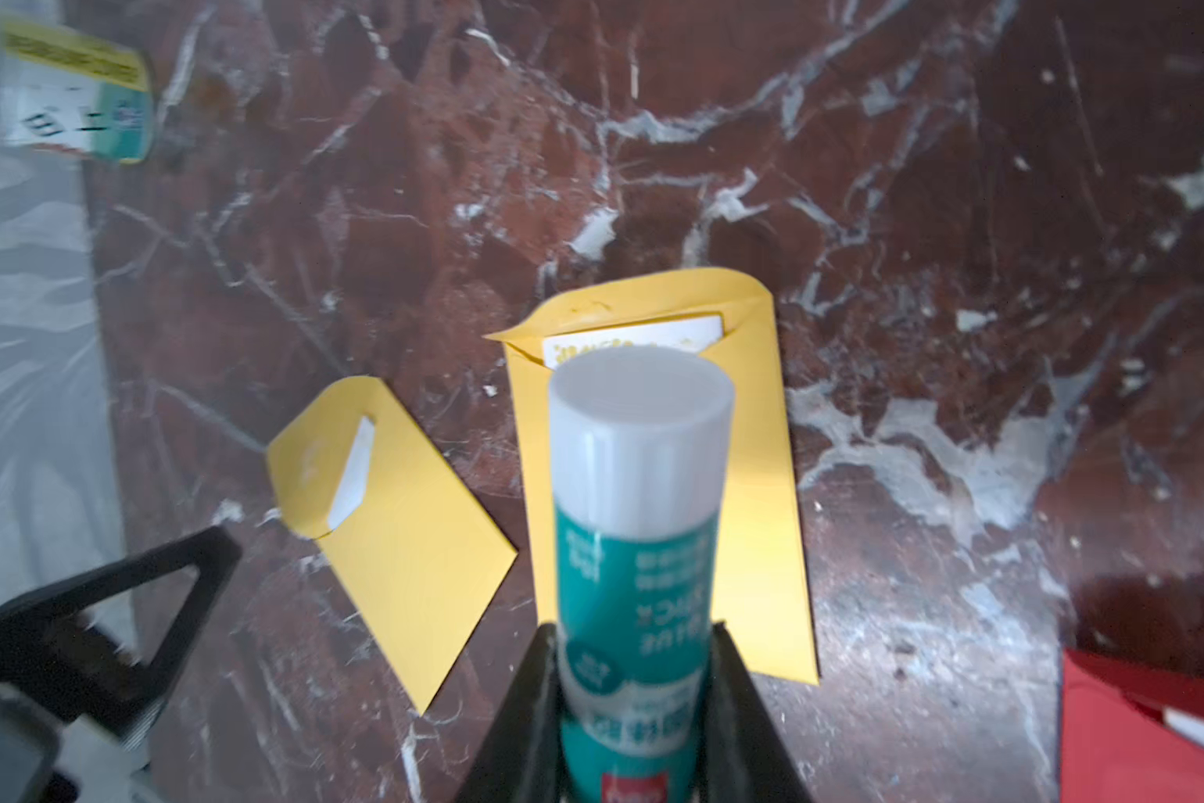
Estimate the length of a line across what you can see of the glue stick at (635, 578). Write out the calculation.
Physical size ≈ 1.8 cm
Edges: (558, 578), (711, 578)
Apparent size = 711 − 558 = 153 px
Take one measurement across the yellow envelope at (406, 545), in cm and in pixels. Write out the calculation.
Physical size ≈ 12.8 cm
Edges: (308, 406), (469, 635)
Apparent size = √((469 − 308)² + (635 − 406)²) = 280 px
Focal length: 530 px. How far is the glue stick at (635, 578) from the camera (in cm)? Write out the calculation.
Depth = focal length × physical size / apparent size = 530 × 1.8 / 153 = 6.2 cm
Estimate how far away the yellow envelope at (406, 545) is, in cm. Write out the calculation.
Depth = focal length × physical size / apparent size = 530 × 12.8 / 280 = 24.2 cm
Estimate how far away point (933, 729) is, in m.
0.14
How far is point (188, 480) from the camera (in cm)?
39.3
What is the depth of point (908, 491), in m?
0.14
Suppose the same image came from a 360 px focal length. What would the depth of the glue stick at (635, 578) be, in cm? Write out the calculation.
Depth = focal length × physical size / apparent size = 360 × 1.8 / 153 = 4.2 cm
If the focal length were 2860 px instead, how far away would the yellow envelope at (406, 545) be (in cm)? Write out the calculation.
Depth = focal length × physical size / apparent size = 2860 × 12.8 / 280 = 130.7 cm
